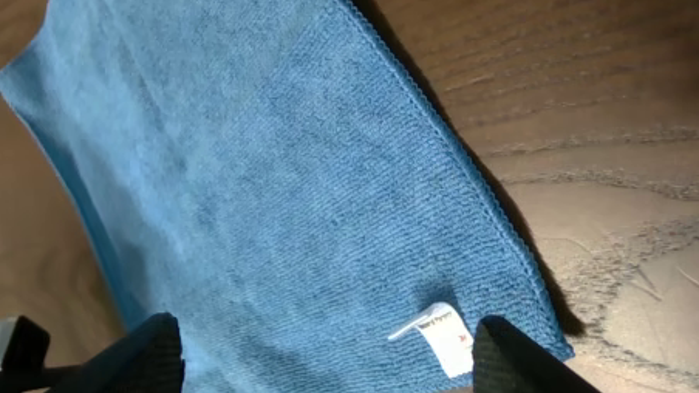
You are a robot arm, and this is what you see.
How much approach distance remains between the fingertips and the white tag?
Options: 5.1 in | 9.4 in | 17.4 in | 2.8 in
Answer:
2.8 in
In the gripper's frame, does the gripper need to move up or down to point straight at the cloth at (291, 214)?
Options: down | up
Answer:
down
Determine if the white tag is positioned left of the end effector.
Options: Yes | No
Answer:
No
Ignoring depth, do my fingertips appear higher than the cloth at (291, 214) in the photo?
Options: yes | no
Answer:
no
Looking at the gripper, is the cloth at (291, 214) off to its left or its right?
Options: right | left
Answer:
left
